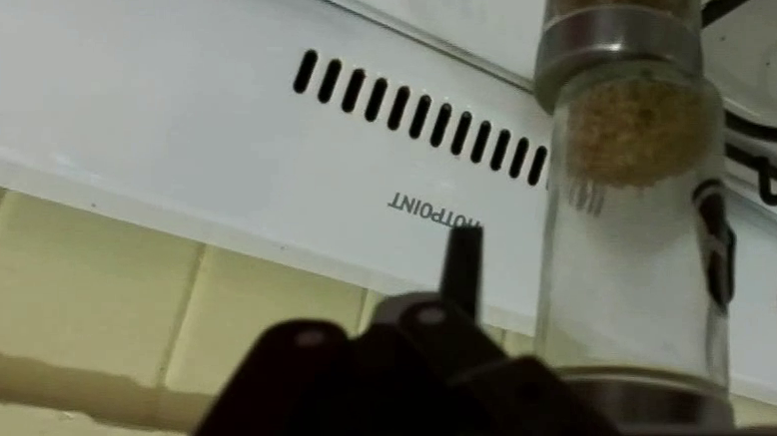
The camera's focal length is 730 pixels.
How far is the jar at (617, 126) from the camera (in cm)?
17.5
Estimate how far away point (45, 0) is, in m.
0.26
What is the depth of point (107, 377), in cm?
29.9
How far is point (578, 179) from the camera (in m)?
0.17
